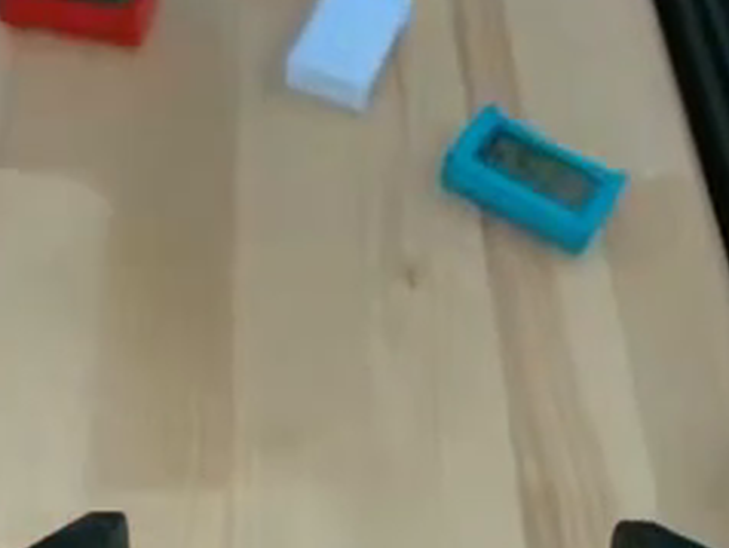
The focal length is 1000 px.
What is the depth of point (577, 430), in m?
0.338
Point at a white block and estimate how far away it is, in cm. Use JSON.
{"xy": [356, 26], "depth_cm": 40.7}
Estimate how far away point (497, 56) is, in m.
0.426
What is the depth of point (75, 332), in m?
0.344
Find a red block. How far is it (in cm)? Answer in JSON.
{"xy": [90, 19], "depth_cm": 40.7}
